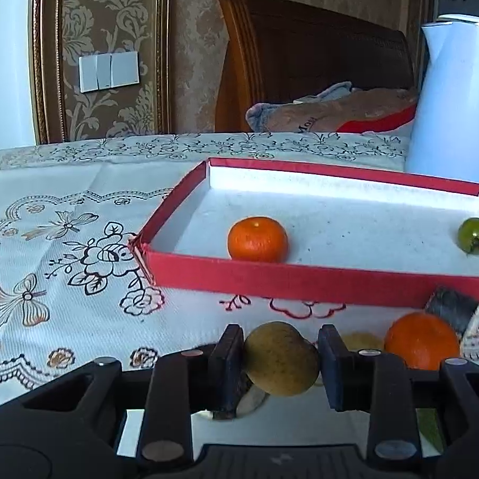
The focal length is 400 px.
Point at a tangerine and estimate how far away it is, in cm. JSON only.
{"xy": [256, 239], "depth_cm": 28.1}
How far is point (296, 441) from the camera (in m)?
0.171
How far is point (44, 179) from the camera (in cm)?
44.1
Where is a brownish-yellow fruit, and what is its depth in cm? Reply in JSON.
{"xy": [279, 361], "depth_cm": 13.5}
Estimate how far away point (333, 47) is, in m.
1.605
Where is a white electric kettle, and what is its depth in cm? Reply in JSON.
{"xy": [468, 134], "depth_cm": 43.2}
